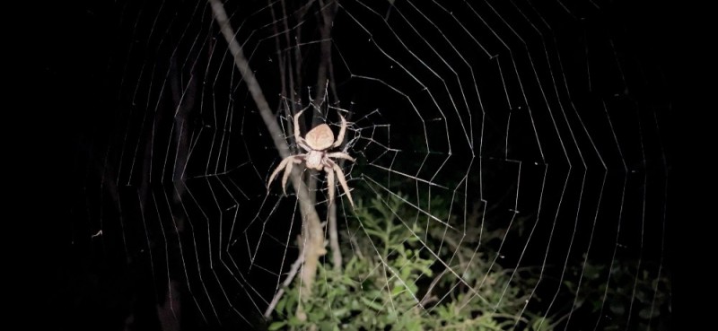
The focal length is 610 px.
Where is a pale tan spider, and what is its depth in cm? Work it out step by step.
Position in the image: (317, 156)
Opposite edges: (294, 138), (353, 201)
Size in the image = √((353 - 294)² + (201 - 138)²) = 86 px
Actual size ≈ 5.0 cm
Depth = focal length · actual size / size in the image = 610 · 5.0 / 86 = 35.5 cm
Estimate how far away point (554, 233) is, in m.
0.361
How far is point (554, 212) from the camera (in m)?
0.359
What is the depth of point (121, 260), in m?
0.351
